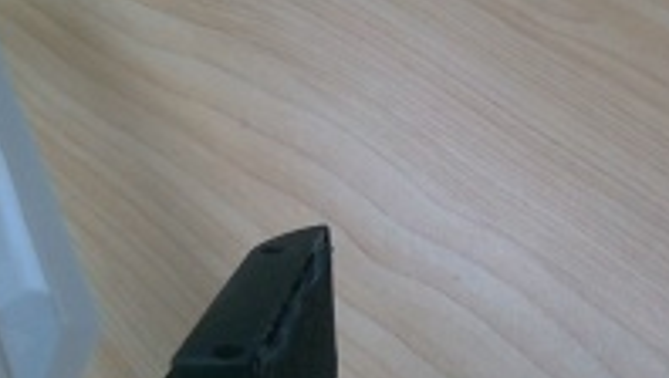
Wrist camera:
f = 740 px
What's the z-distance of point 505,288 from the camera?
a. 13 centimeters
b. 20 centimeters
b.

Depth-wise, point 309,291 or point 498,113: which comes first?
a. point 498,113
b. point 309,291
b.

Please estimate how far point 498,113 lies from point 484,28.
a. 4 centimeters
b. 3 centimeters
a.

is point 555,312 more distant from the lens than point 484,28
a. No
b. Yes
a.

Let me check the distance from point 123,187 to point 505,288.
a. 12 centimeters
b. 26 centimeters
a.

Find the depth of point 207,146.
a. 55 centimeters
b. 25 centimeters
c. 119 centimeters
b.

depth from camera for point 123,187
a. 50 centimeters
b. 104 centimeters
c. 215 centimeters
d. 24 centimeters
d.

